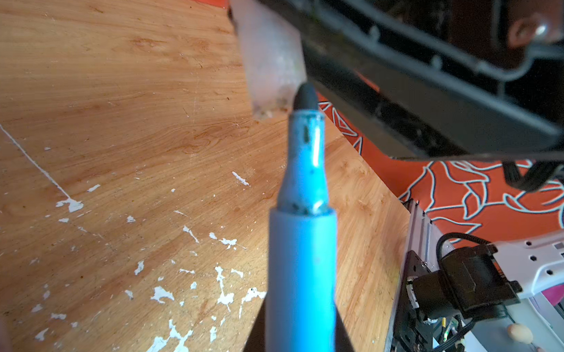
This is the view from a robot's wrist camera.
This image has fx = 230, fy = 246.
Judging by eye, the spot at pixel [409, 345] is 34 cm from the camera.
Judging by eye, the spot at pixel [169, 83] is 36 cm from the camera.
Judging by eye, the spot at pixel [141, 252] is 22 cm from the camera.
